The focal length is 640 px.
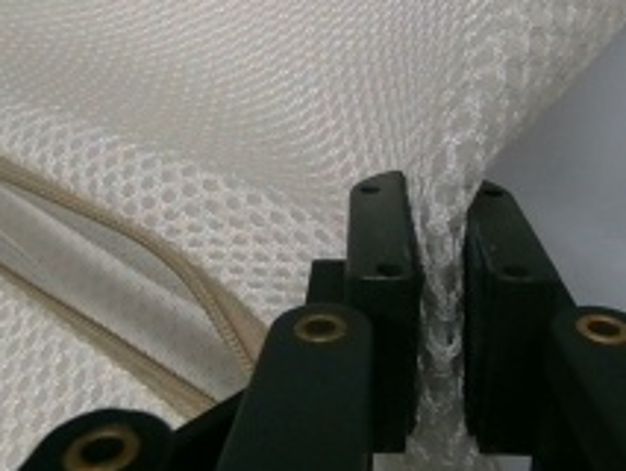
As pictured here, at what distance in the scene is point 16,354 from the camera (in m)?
0.138

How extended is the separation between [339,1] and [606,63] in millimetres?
70

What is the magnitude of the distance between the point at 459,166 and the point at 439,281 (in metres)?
0.019

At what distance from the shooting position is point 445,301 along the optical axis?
3.46 inches

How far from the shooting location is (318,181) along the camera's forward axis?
0.141m

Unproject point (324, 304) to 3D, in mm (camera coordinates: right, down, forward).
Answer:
(2, 8, 76)

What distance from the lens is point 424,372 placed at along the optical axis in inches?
3.39

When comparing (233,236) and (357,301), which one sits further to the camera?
(233,236)

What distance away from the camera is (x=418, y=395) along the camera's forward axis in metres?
0.085

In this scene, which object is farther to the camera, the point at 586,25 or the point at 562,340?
the point at 586,25

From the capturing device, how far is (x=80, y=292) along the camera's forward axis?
5.57 inches

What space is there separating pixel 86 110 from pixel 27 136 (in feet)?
0.051

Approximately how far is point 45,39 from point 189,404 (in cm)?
13.4

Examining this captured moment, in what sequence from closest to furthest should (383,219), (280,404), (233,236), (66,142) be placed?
1. (280,404)
2. (383,219)
3. (233,236)
4. (66,142)

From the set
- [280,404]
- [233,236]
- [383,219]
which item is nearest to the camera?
[280,404]

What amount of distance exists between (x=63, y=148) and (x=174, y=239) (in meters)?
0.048

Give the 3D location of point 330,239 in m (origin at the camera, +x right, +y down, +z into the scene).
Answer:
(0.003, 0.001, 0.116)

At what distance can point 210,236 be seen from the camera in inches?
4.95

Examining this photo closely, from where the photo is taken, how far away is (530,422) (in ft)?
0.251

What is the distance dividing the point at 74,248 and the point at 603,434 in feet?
0.399

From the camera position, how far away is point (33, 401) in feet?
0.421

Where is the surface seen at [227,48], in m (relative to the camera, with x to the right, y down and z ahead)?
(-0.023, -0.051, 0.174)

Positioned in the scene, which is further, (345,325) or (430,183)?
(430,183)
